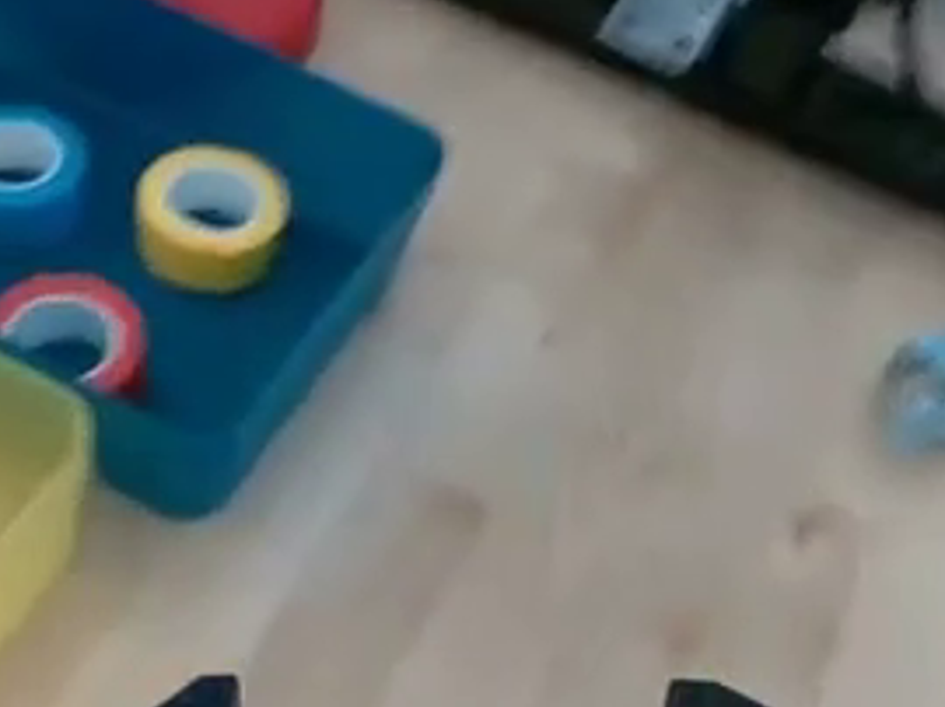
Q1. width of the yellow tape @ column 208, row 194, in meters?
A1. Close to 0.061 meters.

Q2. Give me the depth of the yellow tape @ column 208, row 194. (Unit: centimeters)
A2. 47.6 centimeters.

